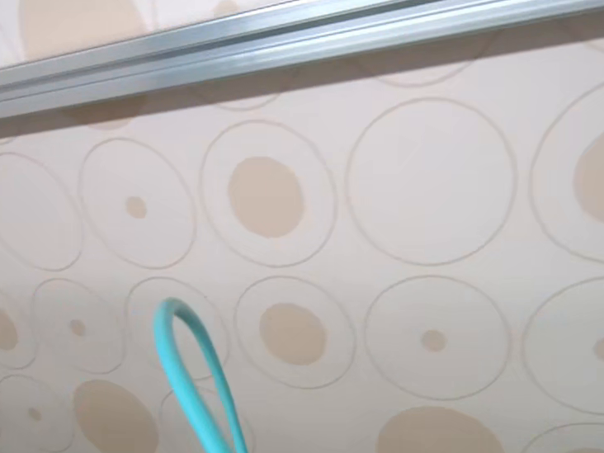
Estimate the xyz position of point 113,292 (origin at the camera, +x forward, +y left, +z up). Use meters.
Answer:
(0.488, 0.171, -0.057)

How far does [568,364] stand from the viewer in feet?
1.257

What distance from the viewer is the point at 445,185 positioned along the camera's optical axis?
362mm

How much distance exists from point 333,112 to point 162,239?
17.4cm

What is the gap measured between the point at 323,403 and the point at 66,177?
0.276 metres

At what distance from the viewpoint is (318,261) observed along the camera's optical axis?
1.351 feet

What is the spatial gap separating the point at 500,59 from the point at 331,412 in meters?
0.285

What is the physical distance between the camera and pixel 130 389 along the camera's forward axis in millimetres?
533

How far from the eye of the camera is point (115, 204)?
44.7 cm

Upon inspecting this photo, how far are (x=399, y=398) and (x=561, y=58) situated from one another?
0.822ft

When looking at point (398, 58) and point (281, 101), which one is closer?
point (398, 58)

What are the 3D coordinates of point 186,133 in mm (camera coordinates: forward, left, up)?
(401, 84, 59)

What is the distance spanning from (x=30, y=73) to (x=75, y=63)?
0.124ft

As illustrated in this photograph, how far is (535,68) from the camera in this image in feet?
1.060

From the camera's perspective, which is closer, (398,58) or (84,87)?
(398,58)

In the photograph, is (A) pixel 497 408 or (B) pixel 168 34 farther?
(A) pixel 497 408

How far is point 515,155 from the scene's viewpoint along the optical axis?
34.3 centimetres

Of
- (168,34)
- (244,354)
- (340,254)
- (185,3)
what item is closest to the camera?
(168,34)

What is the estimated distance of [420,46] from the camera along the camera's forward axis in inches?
13.20

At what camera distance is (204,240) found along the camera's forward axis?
17.13 inches

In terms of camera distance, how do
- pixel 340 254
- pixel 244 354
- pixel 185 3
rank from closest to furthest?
pixel 185 3 < pixel 340 254 < pixel 244 354

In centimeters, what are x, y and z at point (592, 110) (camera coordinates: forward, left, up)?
(32.3, -15.5, 5.5)

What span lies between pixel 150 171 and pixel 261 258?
0.342 feet
